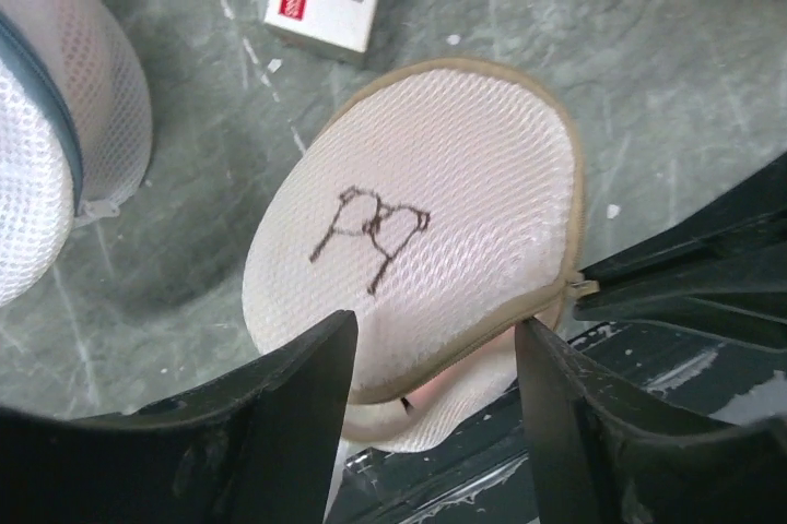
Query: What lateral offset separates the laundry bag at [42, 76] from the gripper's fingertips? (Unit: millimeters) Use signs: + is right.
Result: -137
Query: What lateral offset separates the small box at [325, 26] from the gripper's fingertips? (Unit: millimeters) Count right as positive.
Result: -67
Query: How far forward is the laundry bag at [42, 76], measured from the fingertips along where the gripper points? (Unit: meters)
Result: 0.070
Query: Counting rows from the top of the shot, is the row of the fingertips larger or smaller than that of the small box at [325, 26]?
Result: larger
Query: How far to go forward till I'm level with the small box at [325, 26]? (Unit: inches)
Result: 7.1
